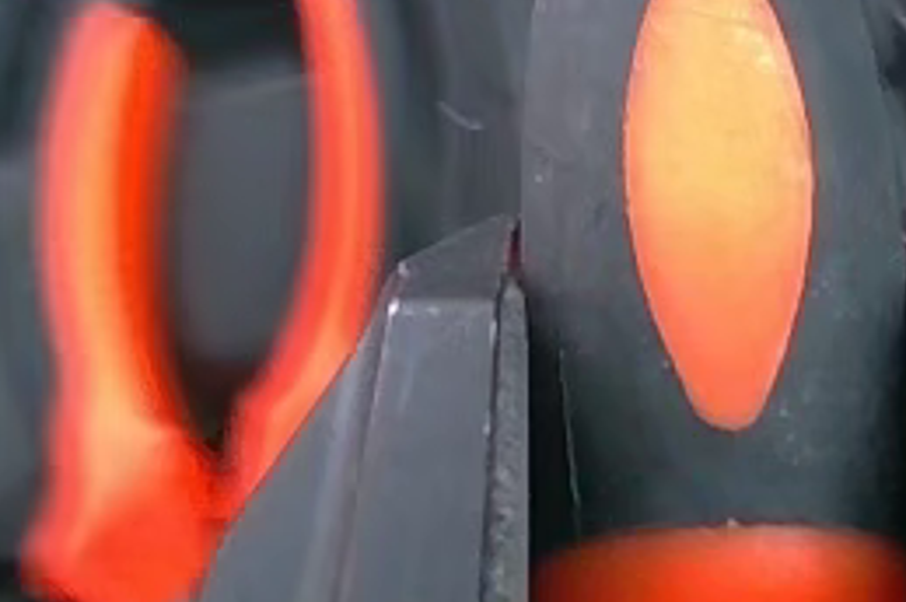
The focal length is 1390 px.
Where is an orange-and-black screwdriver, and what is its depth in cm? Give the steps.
Pixel: (711, 68)
Edges: (531, 42), (866, 34)
Apparent size = √((866 − 531)² + (42 − 34)²) = 335 px
Actual size ≈ 2.1 cm
Distance = focal length × actual size ÷ apparent size = 1390 × 2.1 ÷ 335 = 8.7 cm
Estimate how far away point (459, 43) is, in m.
0.177
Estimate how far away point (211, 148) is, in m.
0.189
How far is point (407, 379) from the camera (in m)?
0.069
